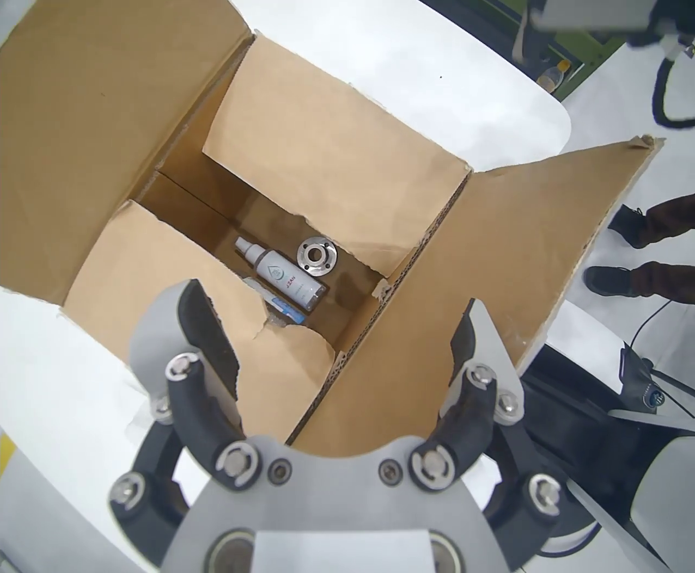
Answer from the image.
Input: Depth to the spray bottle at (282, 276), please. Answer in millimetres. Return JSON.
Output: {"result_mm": 318}
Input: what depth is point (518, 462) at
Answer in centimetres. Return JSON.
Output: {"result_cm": 6.9}
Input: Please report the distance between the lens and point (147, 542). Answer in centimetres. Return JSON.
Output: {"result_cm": 5.0}
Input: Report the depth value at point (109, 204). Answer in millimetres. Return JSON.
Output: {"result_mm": 207}
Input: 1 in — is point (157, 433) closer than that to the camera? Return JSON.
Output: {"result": false}
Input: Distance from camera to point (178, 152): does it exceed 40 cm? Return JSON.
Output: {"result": false}
